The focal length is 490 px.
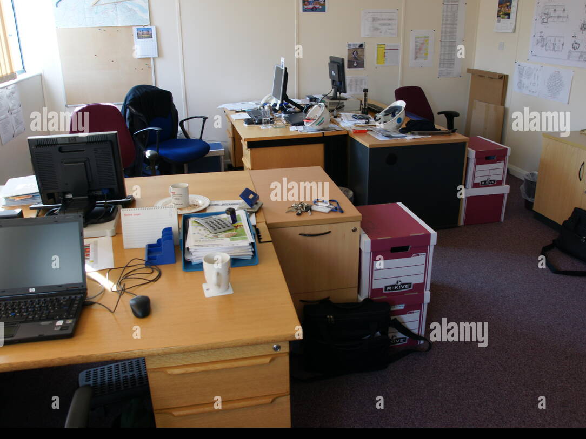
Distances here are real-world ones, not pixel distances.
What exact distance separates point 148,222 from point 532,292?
94.9 inches

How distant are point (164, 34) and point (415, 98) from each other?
259cm

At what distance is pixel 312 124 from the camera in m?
3.85

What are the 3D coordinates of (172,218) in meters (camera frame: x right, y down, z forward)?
(-0.48, 0.00, 1.97)

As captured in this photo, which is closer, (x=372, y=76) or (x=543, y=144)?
(x=543, y=144)

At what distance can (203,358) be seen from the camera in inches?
59.5

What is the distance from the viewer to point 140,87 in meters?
4.43

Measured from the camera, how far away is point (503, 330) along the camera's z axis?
2.69m

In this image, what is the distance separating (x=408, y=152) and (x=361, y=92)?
2.11m

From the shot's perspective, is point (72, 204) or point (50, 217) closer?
point (50, 217)

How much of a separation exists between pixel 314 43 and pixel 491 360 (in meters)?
3.89

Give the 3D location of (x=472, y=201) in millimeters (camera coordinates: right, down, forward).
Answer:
(1466, -146, 3970)

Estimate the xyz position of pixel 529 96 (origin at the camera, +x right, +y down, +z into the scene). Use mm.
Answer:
(2358, -1229, 4827)

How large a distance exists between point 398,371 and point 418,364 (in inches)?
4.8

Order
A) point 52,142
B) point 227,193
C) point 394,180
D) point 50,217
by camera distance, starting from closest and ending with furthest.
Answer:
point 50,217, point 52,142, point 227,193, point 394,180

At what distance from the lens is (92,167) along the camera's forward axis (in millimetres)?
2142

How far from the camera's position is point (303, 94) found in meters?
5.38

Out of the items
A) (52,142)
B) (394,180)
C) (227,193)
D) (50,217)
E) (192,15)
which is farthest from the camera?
(192,15)

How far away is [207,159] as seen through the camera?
15.4ft

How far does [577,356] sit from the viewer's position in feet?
8.14

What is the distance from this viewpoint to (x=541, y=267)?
11.1 feet

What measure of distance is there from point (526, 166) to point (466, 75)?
144 cm

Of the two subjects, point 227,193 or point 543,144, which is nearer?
point 227,193
